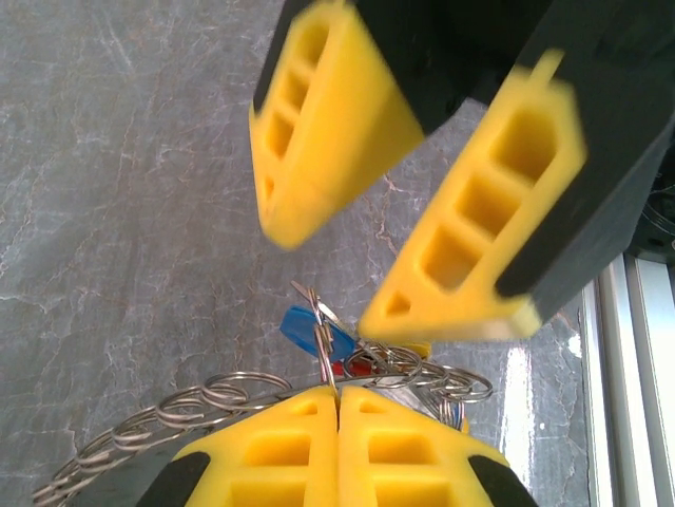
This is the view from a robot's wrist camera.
Looking at this photo, what's the depth of the spot at pixel 565,245? (in cm) Round it. Digits only.
Answer: 6
At what distance from the camera does the spot at pixel 587,114 appear? (in cm) Round it. Digits only.
Answer: 6
Distance of the spot at pixel 20,82 from the lens? (in cm) Round it. Digits only.
Answer: 39
For the spot at pixel 390,164 and the spot at pixel 88,188, which is farther from the camera?
Answer: spot at pixel 88,188
Find the real distance, not the image one, between the spot at pixel 390,164 and the spot at pixel 20,82. (in cm) Round it. Digits only.
Answer: 42
